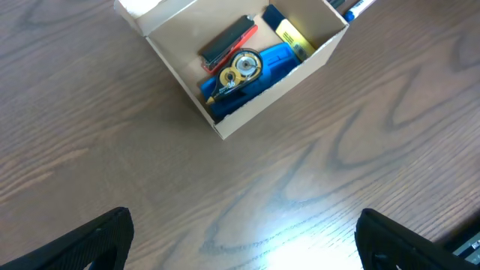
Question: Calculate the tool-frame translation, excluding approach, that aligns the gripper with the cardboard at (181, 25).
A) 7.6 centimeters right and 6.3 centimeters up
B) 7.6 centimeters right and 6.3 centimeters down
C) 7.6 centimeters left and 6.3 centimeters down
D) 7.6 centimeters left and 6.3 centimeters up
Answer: D

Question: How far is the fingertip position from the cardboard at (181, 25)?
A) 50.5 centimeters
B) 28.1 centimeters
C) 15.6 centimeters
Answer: B

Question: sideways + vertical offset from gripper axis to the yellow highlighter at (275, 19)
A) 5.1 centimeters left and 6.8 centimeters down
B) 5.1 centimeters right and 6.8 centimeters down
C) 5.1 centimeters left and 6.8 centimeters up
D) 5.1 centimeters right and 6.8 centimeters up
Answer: D

